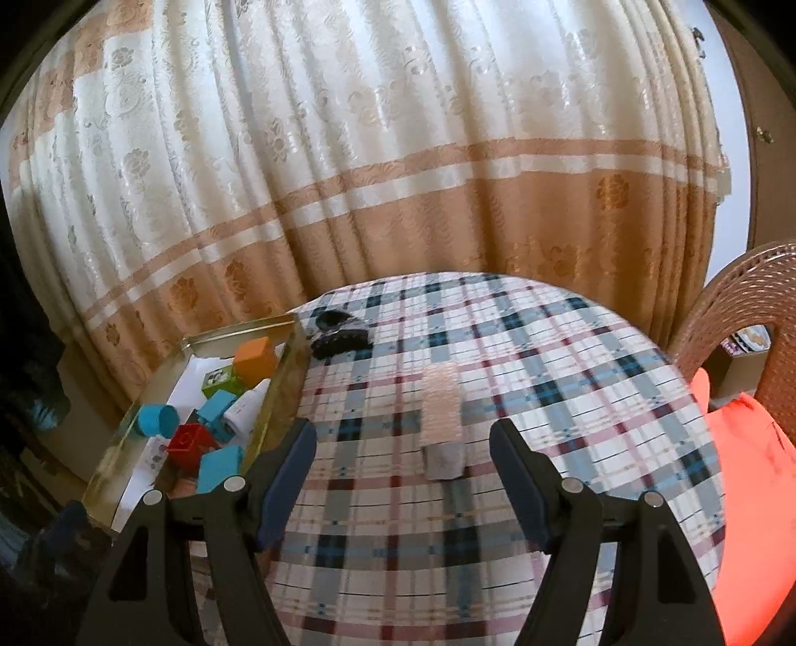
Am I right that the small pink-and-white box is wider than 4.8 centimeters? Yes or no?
No
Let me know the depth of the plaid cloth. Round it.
Approx. 22 centimeters
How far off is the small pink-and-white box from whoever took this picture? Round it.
Approx. 18 centimeters
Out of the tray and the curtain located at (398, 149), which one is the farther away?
The curtain
